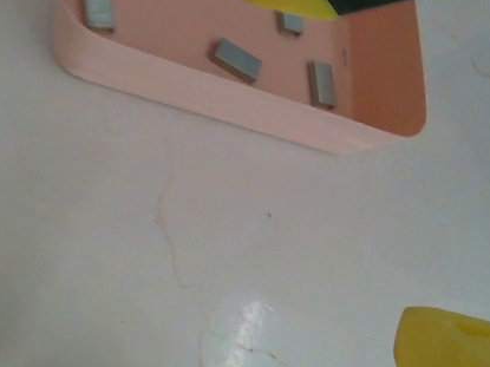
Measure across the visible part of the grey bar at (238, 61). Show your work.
Real span ≈ 2.5 cm
Opposite edges: (216, 48), (257, 73)
Apparent span = √((257 - 216)² + (73 - 48)²) = 48 px
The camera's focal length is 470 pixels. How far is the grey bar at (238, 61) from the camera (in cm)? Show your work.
Distance from the camera = focal length · real span / apparent span = 470 · 2.5 / 48 = 24.5 cm
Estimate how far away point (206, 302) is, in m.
0.193
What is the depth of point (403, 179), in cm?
26.7
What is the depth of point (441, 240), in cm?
26.5
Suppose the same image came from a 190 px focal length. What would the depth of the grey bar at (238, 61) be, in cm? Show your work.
Distance from the camera = focal length · real span / apparent span = 190 · 2.5 / 48 = 9.9 cm
